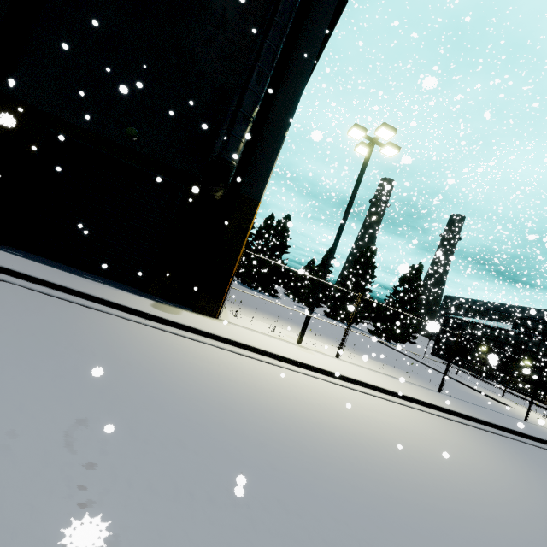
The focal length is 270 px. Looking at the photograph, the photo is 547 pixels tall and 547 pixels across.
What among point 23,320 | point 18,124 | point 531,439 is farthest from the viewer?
point 531,439

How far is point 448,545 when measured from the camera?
11.7 ft

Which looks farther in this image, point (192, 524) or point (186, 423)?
point (186, 423)

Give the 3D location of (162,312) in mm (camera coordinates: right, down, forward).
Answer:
(-3554, 1249, 8781)

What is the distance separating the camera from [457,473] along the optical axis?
584cm

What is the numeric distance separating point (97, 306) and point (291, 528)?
7.13m

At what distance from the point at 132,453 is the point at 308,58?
13.7 m

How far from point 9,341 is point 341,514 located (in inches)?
220

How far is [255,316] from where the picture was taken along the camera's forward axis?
16.3 meters

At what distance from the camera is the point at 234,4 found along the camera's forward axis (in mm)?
10844

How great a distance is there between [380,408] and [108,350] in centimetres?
757

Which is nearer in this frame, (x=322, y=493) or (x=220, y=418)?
(x=322, y=493)

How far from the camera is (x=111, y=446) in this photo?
313cm

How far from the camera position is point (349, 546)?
300cm

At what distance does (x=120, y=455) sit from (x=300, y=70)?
520 inches

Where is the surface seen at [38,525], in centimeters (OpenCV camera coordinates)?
(-183, 196, 213)

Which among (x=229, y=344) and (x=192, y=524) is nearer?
(x=192, y=524)

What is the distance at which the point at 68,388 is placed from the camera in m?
3.86

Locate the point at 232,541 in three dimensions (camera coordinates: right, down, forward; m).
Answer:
(-0.38, 2.52, 2.57)

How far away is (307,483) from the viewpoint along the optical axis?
3.74m

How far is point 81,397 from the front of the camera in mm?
3760

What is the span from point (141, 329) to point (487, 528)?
791 cm

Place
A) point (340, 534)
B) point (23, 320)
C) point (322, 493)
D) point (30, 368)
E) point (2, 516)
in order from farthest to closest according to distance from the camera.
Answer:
point (23, 320) > point (30, 368) > point (322, 493) > point (340, 534) > point (2, 516)
